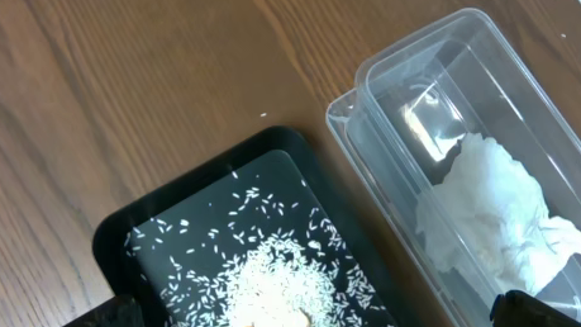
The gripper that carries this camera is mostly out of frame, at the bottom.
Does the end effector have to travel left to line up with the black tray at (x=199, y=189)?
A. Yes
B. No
A.
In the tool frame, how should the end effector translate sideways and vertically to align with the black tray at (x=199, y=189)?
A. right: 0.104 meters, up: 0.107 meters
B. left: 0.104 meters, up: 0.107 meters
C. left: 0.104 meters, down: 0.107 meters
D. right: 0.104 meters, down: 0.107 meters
C.
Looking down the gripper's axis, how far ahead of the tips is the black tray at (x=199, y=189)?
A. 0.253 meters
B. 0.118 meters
A.
